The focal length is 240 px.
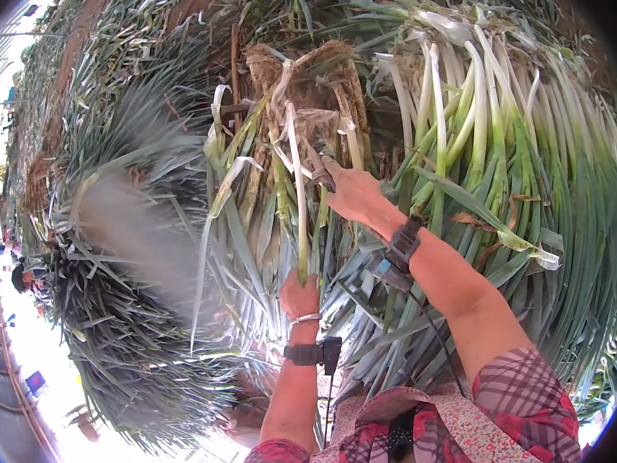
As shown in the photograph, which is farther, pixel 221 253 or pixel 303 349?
pixel 221 253

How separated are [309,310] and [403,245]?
19.6cm

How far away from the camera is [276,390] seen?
317 mm

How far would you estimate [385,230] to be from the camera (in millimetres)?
310

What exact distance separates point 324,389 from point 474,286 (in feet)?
4.132

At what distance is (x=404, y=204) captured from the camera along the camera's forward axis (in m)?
0.409

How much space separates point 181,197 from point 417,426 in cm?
92.6

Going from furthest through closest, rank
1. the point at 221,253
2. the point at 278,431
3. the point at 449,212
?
the point at 221,253, the point at 449,212, the point at 278,431

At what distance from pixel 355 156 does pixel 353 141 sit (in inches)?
1.51

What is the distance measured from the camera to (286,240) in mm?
591

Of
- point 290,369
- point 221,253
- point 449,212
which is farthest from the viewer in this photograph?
point 221,253

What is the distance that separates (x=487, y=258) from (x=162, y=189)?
966 millimetres

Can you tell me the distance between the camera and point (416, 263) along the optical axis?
0.286 metres

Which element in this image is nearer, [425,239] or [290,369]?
[425,239]

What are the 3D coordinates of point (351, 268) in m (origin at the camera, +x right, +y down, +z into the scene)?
(0.098, 0.084, 0.529)

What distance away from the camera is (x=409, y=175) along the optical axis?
40.2 centimetres

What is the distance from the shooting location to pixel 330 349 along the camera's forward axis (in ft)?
1.207

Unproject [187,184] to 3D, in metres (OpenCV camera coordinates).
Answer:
(-0.436, -0.175, 0.775)

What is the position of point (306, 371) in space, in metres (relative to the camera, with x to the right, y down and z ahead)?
(0.000, 0.226, 0.338)

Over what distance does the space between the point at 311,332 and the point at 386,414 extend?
19.6 cm

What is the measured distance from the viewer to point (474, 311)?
220 mm

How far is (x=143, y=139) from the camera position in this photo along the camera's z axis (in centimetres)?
66.3

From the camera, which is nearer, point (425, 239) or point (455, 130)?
point (425, 239)
